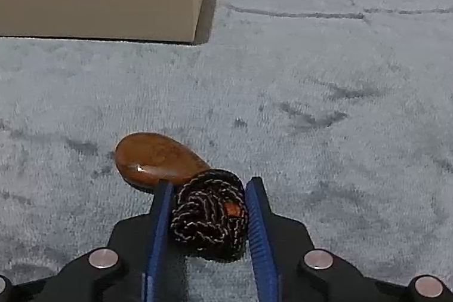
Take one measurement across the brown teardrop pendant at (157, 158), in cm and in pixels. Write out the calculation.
True size ≈ 2.9 cm
Endpoints: (116, 168), (192, 151)
Apparent size = √((192 - 116)² + (168 - 151)²) = 78 px
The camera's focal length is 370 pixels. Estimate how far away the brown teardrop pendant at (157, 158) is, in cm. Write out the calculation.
Depth = focal length · true size / apparent size = 370 · 2.9 / 78 = 13.8 cm
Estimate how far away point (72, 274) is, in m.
0.068
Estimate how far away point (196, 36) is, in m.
0.203
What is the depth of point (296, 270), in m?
0.073
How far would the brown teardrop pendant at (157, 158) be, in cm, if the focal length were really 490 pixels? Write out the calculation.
Depth = focal length · true size / apparent size = 490 · 2.9 / 78 = 18.2 cm
